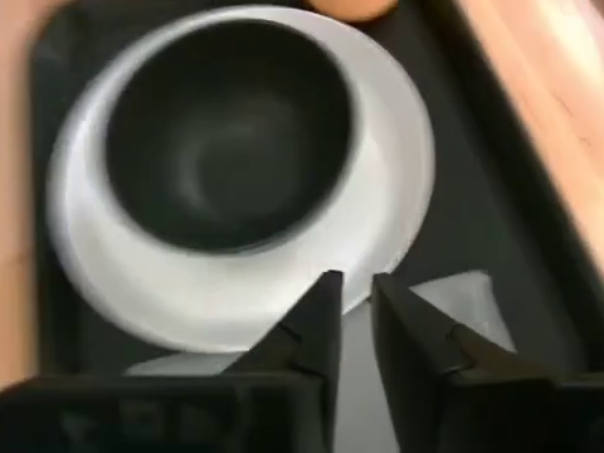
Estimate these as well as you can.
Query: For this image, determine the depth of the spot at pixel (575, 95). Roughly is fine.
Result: 294 millimetres
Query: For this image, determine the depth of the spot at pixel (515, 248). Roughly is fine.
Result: 265 millimetres
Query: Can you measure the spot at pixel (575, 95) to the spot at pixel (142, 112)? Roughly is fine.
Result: 307 millimetres
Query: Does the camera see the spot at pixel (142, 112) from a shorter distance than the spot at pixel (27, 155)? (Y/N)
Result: Y
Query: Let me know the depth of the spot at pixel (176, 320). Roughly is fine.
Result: 271 millimetres
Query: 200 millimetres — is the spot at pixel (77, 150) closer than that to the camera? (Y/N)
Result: N
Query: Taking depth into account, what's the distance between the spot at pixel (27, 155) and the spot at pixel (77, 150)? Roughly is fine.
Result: 69 millimetres
